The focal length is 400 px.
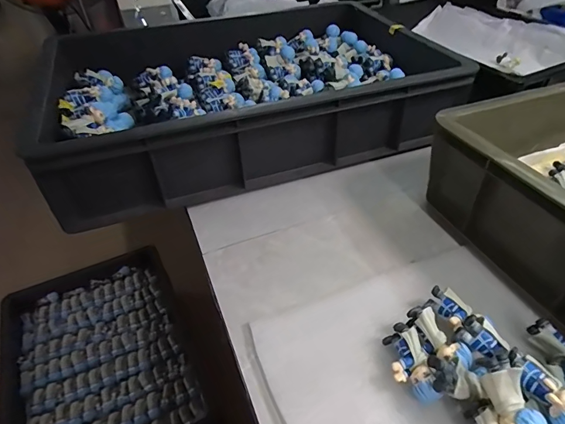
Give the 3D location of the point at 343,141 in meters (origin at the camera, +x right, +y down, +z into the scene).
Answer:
(0.086, -0.099, 0.547)

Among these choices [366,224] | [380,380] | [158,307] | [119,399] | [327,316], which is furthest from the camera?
[158,307]

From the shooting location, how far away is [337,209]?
0.52 metres

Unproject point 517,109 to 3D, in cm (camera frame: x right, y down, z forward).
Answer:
(28.6, -12.4, 46.2)

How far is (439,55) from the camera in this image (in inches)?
27.20

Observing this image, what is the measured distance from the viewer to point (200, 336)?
1.00m

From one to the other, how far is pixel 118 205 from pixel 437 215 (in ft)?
1.29

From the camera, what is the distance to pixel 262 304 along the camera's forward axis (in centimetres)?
40.5

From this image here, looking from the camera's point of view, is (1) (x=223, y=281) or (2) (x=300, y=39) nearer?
(1) (x=223, y=281)

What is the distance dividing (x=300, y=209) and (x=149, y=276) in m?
0.81

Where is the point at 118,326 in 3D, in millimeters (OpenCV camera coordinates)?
(-425, 298, 1064)

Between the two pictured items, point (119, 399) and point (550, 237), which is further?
point (119, 399)

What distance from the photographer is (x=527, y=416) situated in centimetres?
26.6

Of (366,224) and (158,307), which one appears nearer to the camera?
(366,224)

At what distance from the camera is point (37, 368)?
98.8 cm

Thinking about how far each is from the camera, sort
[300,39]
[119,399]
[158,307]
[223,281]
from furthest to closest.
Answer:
[158,307] → [119,399] → [300,39] → [223,281]

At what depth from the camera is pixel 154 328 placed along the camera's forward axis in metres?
1.05

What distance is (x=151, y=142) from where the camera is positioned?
442 millimetres

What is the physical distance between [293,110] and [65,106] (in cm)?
30.3

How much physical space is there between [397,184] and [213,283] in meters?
0.30

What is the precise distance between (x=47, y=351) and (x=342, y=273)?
0.92 metres

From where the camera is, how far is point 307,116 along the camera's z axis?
49.7cm

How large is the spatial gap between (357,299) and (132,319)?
0.85 meters
